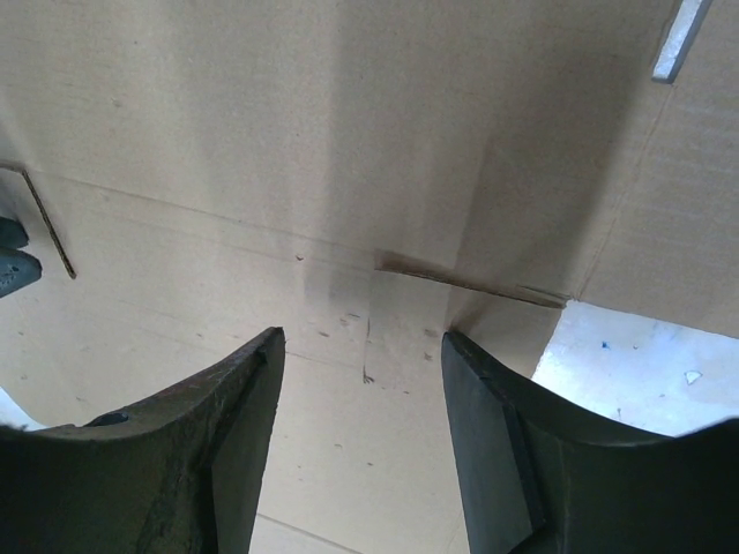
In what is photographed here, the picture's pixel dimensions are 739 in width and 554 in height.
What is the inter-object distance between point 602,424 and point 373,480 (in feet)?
0.59

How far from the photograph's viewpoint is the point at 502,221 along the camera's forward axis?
12.4cm

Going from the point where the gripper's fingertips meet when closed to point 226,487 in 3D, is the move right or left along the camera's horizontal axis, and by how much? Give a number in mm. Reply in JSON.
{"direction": "left", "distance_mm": 25}

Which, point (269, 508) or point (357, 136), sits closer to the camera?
point (357, 136)

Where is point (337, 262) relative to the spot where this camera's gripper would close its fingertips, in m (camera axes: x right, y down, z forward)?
(-0.007, -0.026, 0.002)

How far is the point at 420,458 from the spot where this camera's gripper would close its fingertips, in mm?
88

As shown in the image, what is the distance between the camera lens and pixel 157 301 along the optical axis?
198 millimetres

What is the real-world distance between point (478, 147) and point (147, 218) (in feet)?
0.41

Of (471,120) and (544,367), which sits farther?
(544,367)

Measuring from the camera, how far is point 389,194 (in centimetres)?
13.0

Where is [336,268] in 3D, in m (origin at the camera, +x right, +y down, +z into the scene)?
(-0.011, -0.004, 0.153)

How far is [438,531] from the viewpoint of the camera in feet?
0.80

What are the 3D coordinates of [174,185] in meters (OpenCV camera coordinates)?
(-0.067, -0.033, 0.154)

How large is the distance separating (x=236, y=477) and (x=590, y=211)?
0.346 ft

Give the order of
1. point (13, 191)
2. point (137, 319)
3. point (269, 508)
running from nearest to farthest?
point (13, 191) → point (137, 319) → point (269, 508)

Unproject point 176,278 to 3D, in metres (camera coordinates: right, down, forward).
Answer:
(-0.079, -0.001, 0.185)

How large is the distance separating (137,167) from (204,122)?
0.04 m

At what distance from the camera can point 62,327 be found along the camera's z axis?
0.793ft

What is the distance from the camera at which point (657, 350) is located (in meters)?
0.13

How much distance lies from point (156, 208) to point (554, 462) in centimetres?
15.4

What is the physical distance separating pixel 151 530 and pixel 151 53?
0.12 metres

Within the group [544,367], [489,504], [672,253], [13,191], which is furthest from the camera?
[13,191]

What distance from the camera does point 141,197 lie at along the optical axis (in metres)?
0.16

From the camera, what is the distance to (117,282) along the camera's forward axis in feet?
0.66

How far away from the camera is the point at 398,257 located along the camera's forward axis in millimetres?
142

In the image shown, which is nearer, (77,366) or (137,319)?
(137,319)

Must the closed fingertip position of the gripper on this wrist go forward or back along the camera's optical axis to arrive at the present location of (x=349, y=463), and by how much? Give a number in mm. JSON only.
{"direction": "forward", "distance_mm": 80}
